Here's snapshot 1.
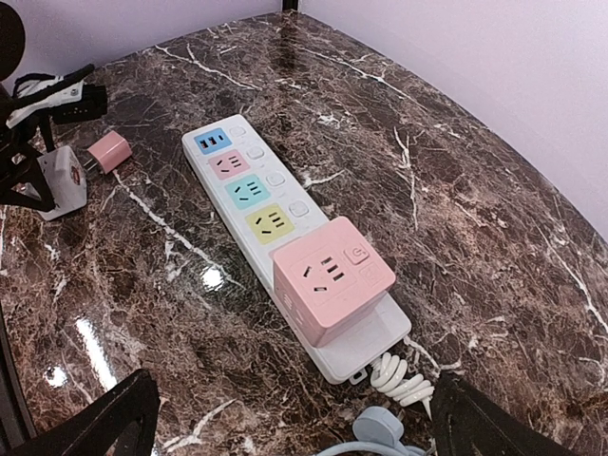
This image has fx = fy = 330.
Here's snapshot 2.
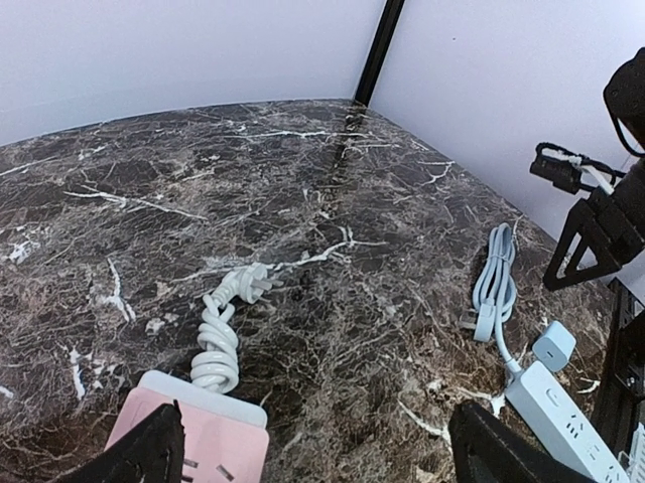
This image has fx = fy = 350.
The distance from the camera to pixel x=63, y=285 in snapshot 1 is 0.265m.
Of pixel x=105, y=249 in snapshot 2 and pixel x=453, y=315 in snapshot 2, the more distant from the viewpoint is pixel x=453, y=315 in snapshot 2.
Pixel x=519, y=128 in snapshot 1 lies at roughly 0.428m from the camera.
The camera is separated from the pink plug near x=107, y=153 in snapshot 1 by 0.332m.
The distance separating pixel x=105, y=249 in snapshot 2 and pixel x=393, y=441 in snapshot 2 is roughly 0.285m.
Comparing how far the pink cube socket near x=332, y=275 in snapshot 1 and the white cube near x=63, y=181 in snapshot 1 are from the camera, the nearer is the pink cube socket.
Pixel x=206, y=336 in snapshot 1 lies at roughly 0.256m from the camera.
